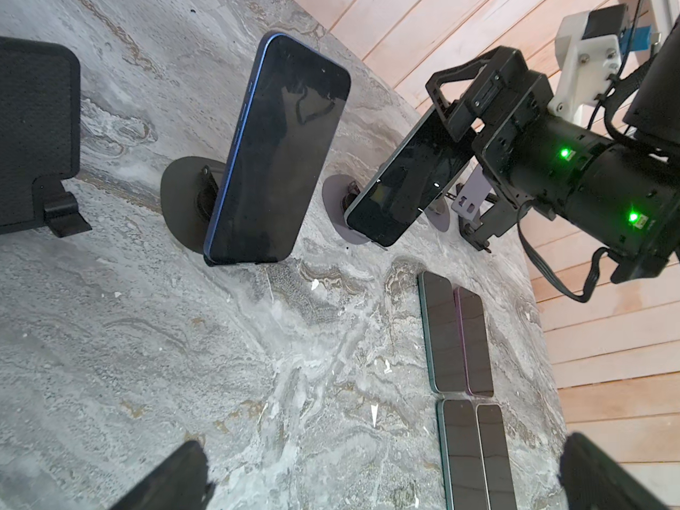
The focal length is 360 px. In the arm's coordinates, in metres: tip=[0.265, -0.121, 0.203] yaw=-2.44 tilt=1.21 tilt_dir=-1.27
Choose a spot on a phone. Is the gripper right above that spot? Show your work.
Phone: at (402, 186)
Where the gripper would land: (145, 476)
Gap right in the picture ≈ 0.117 m
Gap up in the picture ≈ 0.216 m
Picture right, in the arm's axes = (cos(yaw), sin(yaw)) = (cos(-2.44), sin(-2.44)) = (-0.764, -0.645)
Picture up, in the arm's axes = (-sin(yaw), cos(yaw)) = (0.645, -0.764)
Move = gap right · picture right + gap up · picture up = 0.117 · (-0.764, -0.645) + 0.216 · (0.645, -0.764) = (0.050, -0.240) m
Goal = tip + move = (0.265, -0.121) + (0.050, -0.240) = (0.315, -0.361) m
Distance to move = √(0.050² + (-0.240)²) = 0.245 m
Lined up (within 0.02 m)? 0.245 ≥ 0.02, so no
